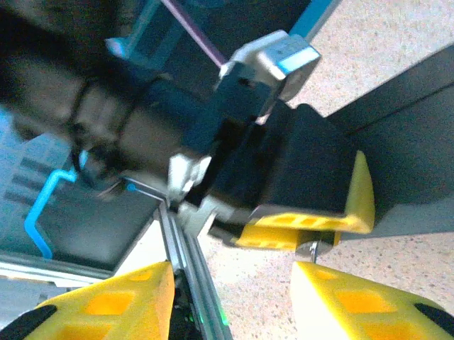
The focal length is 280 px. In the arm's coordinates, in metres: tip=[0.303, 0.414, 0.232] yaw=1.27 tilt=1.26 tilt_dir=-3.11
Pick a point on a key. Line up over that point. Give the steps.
Key: at (313, 248)
Going straight down, the gripper lands at: (434, 338)
Offset right in the image ≈ -0.002 m
Offset up in the image ≈ 0.028 m
Image right, in the arm's axes = (cos(yaw), sin(yaw)) = (cos(1.27), sin(1.27)) = (0.296, 0.955)
Image up, in the arm's axes = (-sin(yaw), cos(yaw)) = (-0.955, 0.296)
Move = offset right · image right + offset up · image up = -0.002 · (0.296, 0.955) + 0.028 · (-0.955, 0.296) = (-0.027, 0.006) m
Target = tip + move = (0.303, 0.414) + (-0.027, 0.006) = (0.276, 0.420) m
Length of the move = √((-0.027)² + 0.006²) = 0.028 m
Lined up already (within 0.02 m)? 0.028 ≥ 0.02, so no
